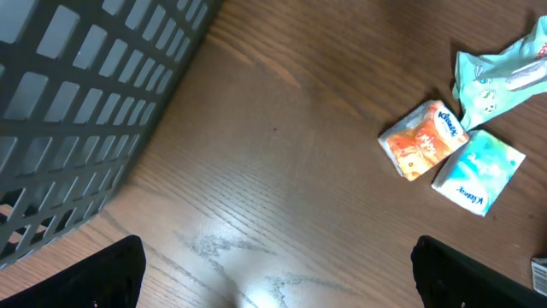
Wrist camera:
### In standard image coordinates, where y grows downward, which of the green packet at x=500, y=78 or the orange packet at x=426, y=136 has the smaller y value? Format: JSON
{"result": "the green packet"}

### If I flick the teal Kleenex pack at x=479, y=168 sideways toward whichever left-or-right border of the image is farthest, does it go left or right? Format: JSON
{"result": "left"}

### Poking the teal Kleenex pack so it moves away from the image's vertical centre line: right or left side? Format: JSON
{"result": "left"}

